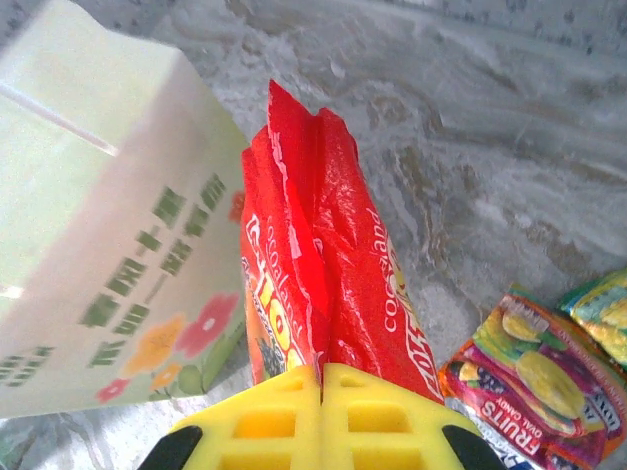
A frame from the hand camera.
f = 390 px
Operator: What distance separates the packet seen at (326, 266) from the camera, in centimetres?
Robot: 11.1
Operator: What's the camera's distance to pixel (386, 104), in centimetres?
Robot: 46.2
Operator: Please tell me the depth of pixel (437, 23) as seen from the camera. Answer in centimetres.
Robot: 48.4
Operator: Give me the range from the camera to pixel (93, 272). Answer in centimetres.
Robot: 19.6
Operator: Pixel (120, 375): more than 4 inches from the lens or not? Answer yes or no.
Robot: Yes
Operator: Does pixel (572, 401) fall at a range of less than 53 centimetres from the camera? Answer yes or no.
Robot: Yes
